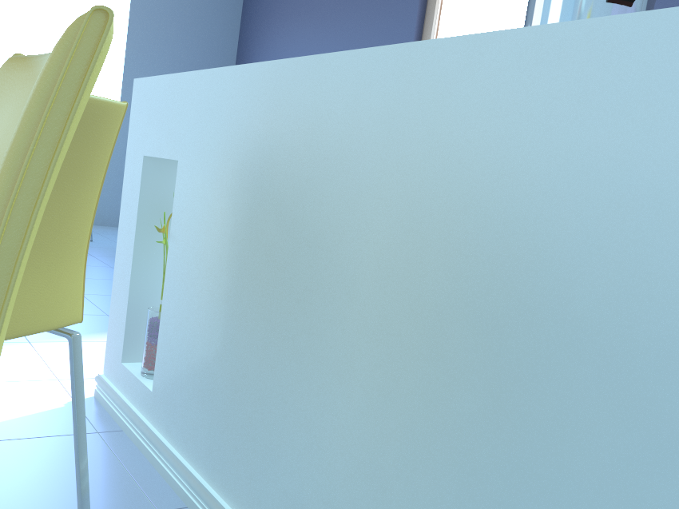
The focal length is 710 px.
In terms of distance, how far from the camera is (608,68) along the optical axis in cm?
63

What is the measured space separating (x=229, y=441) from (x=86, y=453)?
24 centimetres

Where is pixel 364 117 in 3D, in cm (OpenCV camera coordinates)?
(3, -18, 93)

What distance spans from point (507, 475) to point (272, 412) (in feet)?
1.54

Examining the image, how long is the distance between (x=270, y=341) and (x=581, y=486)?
0.58 meters

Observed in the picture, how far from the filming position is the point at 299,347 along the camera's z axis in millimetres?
1026

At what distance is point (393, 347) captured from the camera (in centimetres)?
85

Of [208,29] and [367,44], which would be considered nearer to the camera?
[367,44]

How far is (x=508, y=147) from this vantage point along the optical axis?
72 cm

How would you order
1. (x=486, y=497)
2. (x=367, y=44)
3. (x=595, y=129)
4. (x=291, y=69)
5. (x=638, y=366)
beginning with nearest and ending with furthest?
1. (x=638, y=366)
2. (x=595, y=129)
3. (x=486, y=497)
4. (x=291, y=69)
5. (x=367, y=44)

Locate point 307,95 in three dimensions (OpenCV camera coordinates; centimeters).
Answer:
(-5, -23, 105)

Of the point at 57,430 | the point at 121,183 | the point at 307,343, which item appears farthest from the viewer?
the point at 121,183

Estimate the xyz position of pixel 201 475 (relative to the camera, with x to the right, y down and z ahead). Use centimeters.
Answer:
(-25, 40, 128)

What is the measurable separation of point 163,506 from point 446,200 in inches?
32.9

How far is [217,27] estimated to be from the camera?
245 inches

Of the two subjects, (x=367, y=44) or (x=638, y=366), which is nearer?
(x=638, y=366)

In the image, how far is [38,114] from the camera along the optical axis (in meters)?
0.40

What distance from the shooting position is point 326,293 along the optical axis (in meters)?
0.98

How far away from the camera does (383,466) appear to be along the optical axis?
85cm

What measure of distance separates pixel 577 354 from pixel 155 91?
1228 millimetres

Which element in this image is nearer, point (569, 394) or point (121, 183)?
point (569, 394)

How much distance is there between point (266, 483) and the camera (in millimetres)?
1082

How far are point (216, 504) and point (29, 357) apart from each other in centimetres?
110
